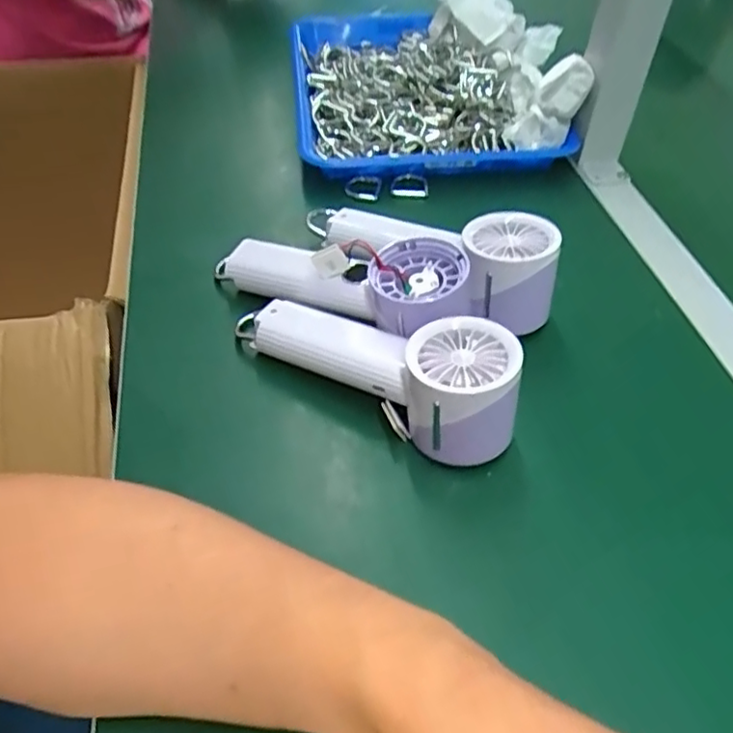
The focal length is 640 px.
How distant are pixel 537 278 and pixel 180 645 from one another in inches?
11.37

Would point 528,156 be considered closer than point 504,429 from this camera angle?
No

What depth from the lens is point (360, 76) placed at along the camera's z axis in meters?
0.628

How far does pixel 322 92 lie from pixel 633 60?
0.281 m

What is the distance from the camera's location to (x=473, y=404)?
0.330 metres

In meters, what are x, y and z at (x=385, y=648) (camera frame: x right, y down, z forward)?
(0.007, 0.101, 0.226)

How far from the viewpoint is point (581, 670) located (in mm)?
332

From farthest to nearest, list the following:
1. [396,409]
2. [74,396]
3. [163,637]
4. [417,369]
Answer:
[74,396]
[396,409]
[417,369]
[163,637]

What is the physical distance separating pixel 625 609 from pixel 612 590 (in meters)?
0.011

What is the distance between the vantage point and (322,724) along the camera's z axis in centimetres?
23.6

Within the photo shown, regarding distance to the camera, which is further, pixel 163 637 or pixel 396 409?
pixel 396 409

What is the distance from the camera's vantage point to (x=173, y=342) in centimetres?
45.8

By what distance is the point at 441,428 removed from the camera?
343mm

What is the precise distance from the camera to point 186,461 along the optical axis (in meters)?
0.401

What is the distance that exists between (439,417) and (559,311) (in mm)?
166

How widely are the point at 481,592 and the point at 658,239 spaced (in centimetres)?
32.9

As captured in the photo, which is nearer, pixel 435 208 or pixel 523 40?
pixel 435 208

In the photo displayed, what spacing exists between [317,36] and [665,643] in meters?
0.652

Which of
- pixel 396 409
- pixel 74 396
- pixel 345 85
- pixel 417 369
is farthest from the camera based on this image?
pixel 345 85

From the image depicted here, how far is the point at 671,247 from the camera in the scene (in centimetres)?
50.3

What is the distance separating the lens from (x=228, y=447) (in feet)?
1.306

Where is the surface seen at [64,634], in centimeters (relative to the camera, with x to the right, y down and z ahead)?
(-12.0, 10.6, 25.1)

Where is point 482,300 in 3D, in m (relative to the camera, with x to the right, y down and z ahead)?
(0.075, -0.043, 0.412)
